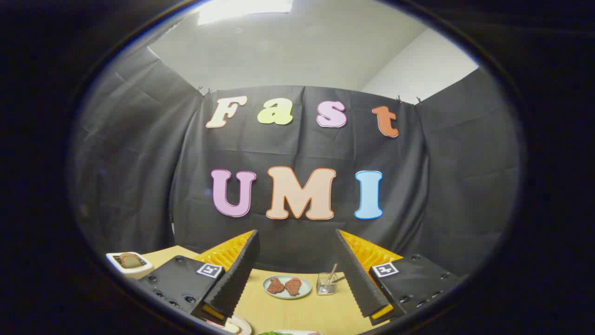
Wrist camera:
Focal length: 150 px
The small plate seen at 287,286 vs pixel 408,217, which is nearer the lens? Answer: The small plate seen at 287,286
Which is closer to the camera if you compare pixel 178,146 and pixel 420,239? Answer: Pixel 420,239
Where along the depth axis is pixel 380,118, counting from the camera? I need it in centimetres. Answer: 84.5 cm
If I'm looking through this camera, how far away is pixel 414,150? I need it in centimetres. Answer: 77.1 cm
Give the depth of pixel 200,232 relative to the camera. I need it in centimetres. Answer: 73.1 cm
What distance separates the small plate seen at 287,286 from pixel 414,150? I need it in centimetres. Answer: 109.4 cm
What is the depth value of pixel 254,163? I need it in centimetres. Answer: 81.3 cm
